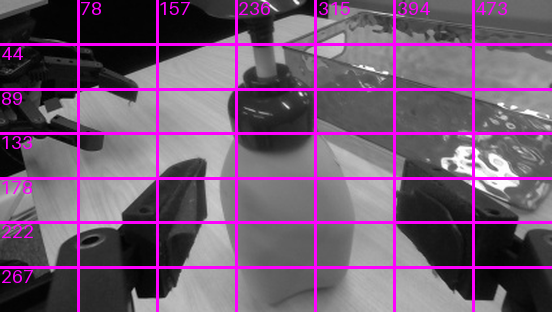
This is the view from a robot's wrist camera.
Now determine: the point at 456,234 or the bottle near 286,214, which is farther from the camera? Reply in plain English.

I'd go with the bottle near 286,214.

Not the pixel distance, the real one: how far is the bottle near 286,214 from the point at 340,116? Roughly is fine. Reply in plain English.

19 centimetres or so.

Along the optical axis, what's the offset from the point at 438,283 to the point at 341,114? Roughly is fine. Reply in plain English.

Approximately 12 centimetres.

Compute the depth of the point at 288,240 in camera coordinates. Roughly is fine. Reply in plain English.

Looks like 14 centimetres.

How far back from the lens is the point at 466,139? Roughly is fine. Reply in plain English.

I'd estimate 21 centimetres.

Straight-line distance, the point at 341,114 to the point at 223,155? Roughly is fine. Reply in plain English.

roughly 13 centimetres

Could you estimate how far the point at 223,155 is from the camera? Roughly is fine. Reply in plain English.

30 centimetres.

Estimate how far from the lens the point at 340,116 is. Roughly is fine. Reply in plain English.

Looks like 30 centimetres.

